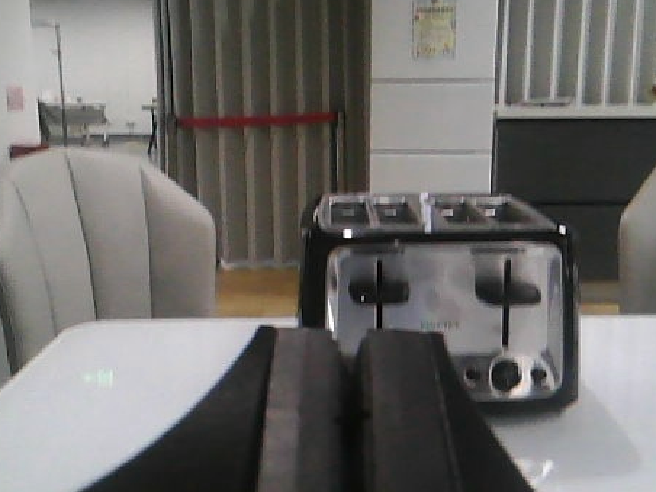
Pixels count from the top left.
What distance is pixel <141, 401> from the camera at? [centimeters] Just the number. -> 70.6
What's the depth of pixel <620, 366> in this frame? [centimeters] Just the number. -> 76.8
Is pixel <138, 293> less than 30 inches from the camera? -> no
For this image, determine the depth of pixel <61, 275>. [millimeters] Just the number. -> 1517
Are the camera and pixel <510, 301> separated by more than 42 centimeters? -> yes
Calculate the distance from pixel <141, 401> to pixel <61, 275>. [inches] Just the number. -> 35.4
